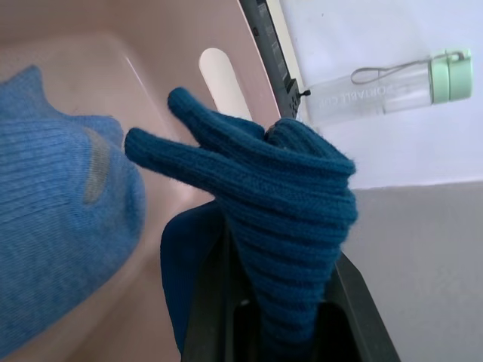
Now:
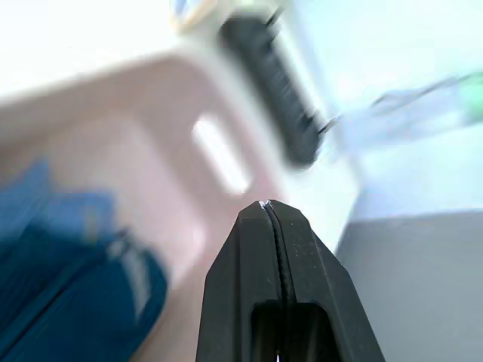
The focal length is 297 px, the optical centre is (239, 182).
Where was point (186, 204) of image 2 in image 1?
hidden
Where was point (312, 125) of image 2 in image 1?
[295, 87]
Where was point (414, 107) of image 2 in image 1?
[389, 81]
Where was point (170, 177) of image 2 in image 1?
[166, 115]
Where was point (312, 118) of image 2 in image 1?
[294, 80]
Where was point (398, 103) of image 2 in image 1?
[375, 76]
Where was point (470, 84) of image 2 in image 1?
[441, 65]
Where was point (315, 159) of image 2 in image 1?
hidden
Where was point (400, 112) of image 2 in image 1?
[375, 85]
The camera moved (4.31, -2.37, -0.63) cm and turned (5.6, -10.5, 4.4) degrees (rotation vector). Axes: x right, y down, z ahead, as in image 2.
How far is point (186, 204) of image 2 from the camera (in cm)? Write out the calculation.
Match in image 1: hidden, so can't triangulate
Depth ≈ 26.8 cm
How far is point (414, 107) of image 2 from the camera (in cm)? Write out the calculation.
Match in image 1: (389, 81)
Lens distortion: small
With the camera's turn undone = (389, 81) rotated by (-5.6, 10.5, -4.4) degrees = (450, 89)
Shift in x = 450 - 414 = 36 px
Pixels from centre = 450 - 239 = 211 px
Depth = (focal length · move right - pixels from centre · move ahead) / shift = (297 · 4.31 - 211 · (-0.63)) / 36 = (1280.07 - (-132.93)) / 36 = 1413 / 36 = 39.2 cm
